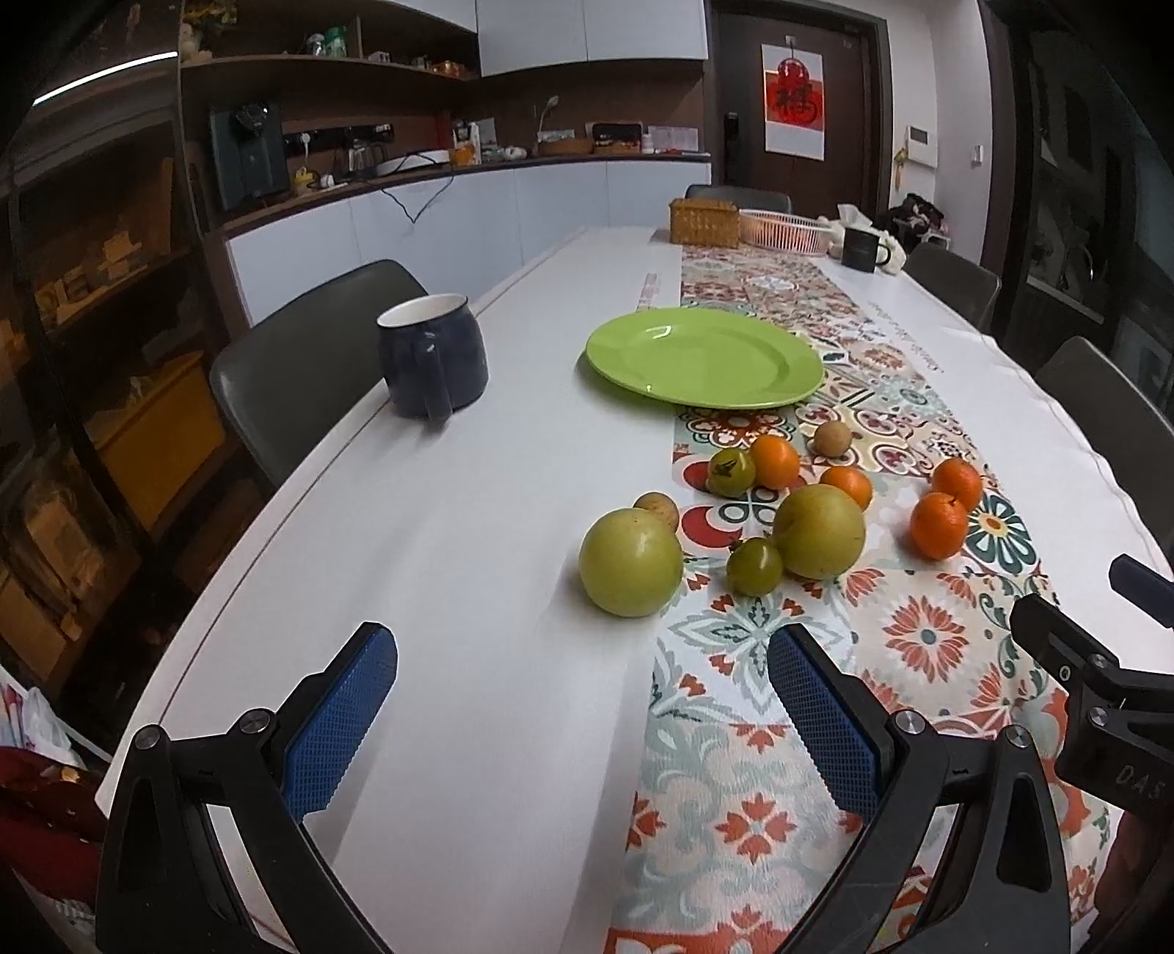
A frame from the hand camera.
Splitting the image down the middle, would the left piece hold less or more of the pink basket at pixel (768, 230) than the right piece?
A. less
B. more
A
A time-of-flight sensor at the camera times light round trips. Which gives the shorter round trip: the large yellow-green fruit at pixel (629, 558) or the dark blue mug?
A. the dark blue mug
B. the large yellow-green fruit
B
Hit the pink basket at pixel (768, 230) from its left side, as seen in the image: would it move toward the picture's middle?
A. yes
B. no
B
First claim: the dark blue mug is not nearer the camera than the large yellow-green fruit at pixel (629, 558). Second claim: the large yellow-green fruit at pixel (629, 558) is not nearer the camera than the dark blue mug. Which is mistaken, the second claim or the first claim?
A. the second claim
B. the first claim
A
Viewing this image upside down (turned, not mirrored), which side of the large yellow-green fruit at pixel (629, 558) is the dark blue mug on, left or right?
A. right
B. left
A
To drag the dark blue mug away from the large yellow-green fruit at pixel (629, 558), should I pull it leftward in the picture?
A. yes
B. no
A
